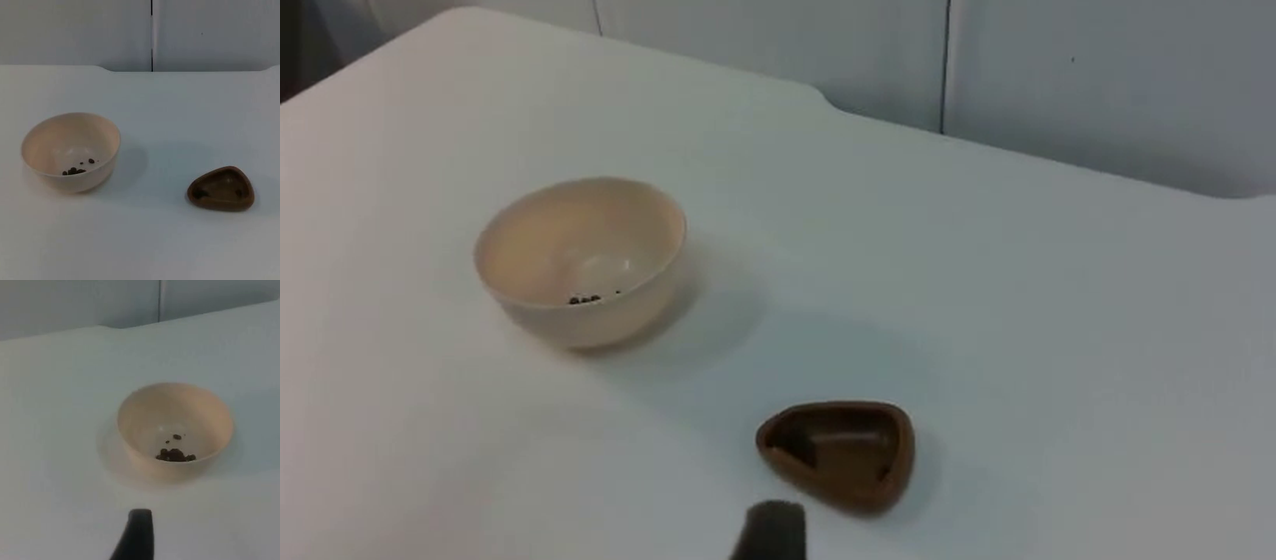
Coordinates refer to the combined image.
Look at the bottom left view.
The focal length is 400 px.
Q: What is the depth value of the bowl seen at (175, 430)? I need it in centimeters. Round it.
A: 57
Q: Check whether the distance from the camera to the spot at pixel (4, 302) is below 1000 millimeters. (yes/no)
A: yes
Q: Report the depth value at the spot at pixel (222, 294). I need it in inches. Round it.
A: 33
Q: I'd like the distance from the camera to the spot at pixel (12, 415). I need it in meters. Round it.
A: 0.60
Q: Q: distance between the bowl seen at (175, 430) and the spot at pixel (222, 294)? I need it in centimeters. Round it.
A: 40
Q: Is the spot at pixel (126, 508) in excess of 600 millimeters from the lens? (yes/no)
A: no
